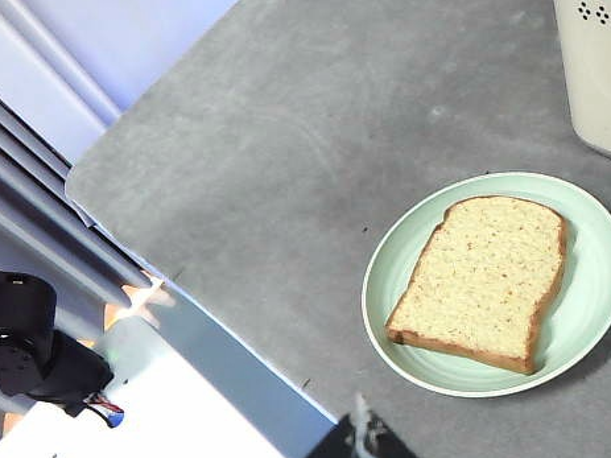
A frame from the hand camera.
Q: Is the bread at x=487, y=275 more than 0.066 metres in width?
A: yes
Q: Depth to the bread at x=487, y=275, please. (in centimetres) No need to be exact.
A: 45 centimetres
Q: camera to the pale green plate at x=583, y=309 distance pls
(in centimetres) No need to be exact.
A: 42 centimetres
